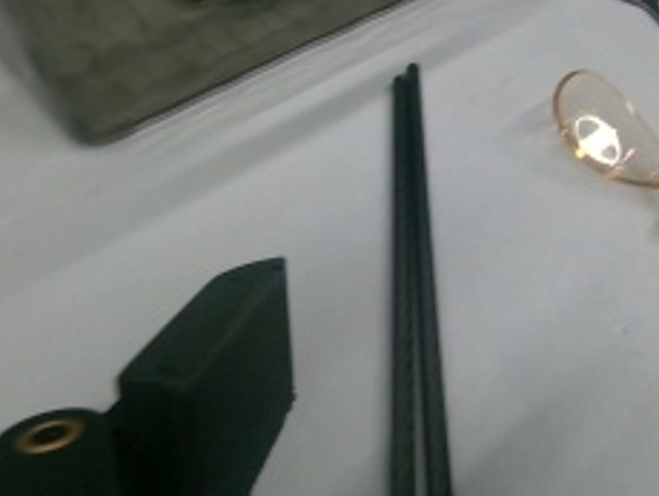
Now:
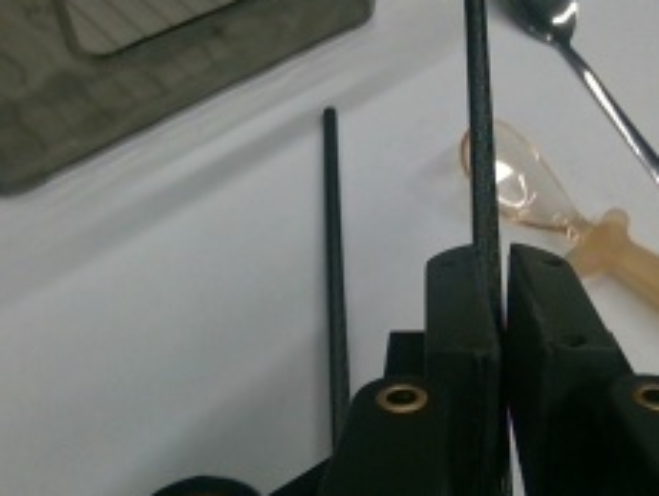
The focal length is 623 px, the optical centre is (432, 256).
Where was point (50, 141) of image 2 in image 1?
[138, 89]
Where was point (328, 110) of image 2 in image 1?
[411, 66]
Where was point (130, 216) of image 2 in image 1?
[214, 167]
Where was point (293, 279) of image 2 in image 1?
[380, 231]
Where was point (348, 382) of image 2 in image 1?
[436, 336]
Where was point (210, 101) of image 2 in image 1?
[292, 59]
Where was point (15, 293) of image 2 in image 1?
[103, 239]
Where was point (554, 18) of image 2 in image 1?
out of view
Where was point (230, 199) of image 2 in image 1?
[314, 152]
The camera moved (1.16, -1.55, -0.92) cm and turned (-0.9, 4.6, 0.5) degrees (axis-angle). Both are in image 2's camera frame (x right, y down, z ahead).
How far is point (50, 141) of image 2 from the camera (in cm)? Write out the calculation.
Same point in image 1: (138, 89)
Lens distortion: small
Corrected for the turn = (138, 89) rotated by (0.9, -4.6, -0.5) degrees = (71, 74)
Shift in y = 74 - 141 = -67 px
Pixels from centre = 74 - 256 = -182 px
Depth = (focal length * move down - pixels from centre * move ahead) / shift = (623 * (-1.55) - (-182) * (-0.92)) / (-67) = (-965.65 - 167.44) / (-67) = -1133.09 / (-67) = 16.9 cm
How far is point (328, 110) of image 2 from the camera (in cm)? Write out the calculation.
Same point in image 1: (411, 66)
Lens distortion: small
Corrected for the turn = (411, 66) rotated by (0.9, -4.6, -0.5) degrees = (359, 54)
Shift in y = 54 - 110 = -56 px
Pixels from centre = 54 - 256 = -202 px
Depth = (focal length * move down - pixels from centre * move ahead) / shift = (623 * (-1.55) - (-202) * (-0.92)) / (-56) = (-965.65 - 185.84) / (-56) = -1151.49 / (-56) = 20.6 cm
